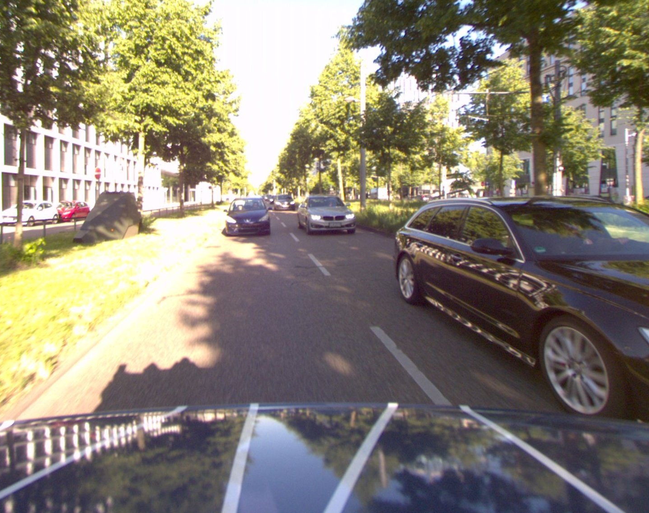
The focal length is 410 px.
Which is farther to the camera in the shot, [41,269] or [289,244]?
[289,244]

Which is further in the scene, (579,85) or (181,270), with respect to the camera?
(579,85)

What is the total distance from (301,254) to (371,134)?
849cm

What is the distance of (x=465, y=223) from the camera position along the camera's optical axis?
5252 millimetres

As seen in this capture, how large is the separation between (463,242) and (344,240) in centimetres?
873

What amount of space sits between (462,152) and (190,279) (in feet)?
114

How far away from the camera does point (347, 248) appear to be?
1258cm

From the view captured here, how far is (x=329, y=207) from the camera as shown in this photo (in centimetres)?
1743

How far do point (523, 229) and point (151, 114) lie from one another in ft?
44.2

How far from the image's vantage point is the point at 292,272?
8873 millimetres

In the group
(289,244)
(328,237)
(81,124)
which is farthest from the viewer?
(328,237)

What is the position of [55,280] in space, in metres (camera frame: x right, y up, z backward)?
(-4.85, -0.48, -6.82)

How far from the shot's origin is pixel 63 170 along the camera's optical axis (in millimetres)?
32962

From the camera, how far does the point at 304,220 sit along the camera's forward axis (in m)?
16.7

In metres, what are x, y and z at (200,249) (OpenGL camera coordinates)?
(-3.89, 0.20, -12.36)

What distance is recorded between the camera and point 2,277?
6994 mm

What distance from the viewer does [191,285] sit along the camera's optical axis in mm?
7599

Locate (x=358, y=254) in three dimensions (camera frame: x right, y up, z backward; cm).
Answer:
(80, 7, -1121)

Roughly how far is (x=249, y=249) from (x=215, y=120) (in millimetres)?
14830

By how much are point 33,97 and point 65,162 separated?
104 feet

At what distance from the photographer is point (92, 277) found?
24.3ft

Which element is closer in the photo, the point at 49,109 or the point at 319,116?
the point at 49,109

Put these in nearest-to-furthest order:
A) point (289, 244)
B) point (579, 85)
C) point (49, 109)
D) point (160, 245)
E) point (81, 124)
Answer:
1. point (49, 109)
2. point (81, 124)
3. point (160, 245)
4. point (289, 244)
5. point (579, 85)
